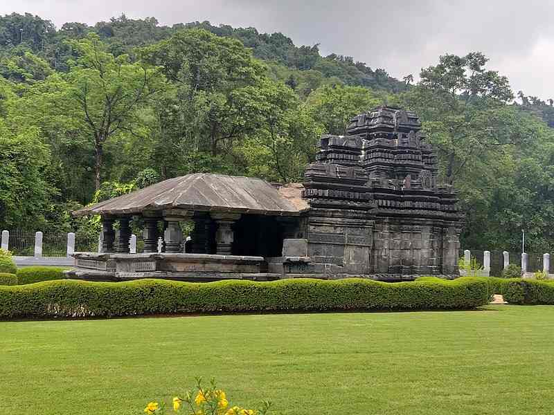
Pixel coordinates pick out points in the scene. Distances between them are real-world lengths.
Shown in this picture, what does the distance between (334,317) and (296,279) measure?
6.48ft

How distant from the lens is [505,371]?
7.25 meters

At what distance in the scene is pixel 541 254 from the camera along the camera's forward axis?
132ft

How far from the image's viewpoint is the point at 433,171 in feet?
70.7

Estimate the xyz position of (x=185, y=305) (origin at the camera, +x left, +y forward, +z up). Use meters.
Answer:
(1.90, 12.97, -2.03)

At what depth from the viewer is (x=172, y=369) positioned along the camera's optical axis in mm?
6875

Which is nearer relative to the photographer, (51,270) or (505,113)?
(51,270)

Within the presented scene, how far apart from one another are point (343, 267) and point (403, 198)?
119 inches

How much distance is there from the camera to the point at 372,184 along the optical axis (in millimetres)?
18844

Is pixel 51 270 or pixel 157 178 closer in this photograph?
pixel 51 270

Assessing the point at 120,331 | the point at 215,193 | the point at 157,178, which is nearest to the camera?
the point at 120,331

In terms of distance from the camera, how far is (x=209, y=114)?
33219 mm

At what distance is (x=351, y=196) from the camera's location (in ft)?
58.9

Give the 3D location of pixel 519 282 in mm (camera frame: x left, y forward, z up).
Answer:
(-6880, 17781, -2130)

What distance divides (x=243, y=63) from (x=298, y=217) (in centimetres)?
2039

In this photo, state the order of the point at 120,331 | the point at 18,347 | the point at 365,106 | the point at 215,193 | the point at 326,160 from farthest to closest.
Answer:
the point at 365,106 > the point at 326,160 > the point at 215,193 > the point at 120,331 > the point at 18,347

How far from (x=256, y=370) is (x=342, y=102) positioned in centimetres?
3146

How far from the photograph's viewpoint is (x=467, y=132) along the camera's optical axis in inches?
1537

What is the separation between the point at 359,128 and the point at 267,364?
15.3 metres

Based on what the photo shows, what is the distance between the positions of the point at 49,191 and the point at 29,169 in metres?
2.75

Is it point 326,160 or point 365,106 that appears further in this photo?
point 365,106

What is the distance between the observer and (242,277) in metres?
15.8

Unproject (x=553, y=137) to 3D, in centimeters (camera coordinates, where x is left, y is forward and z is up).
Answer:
(-2335, 5294, 587)
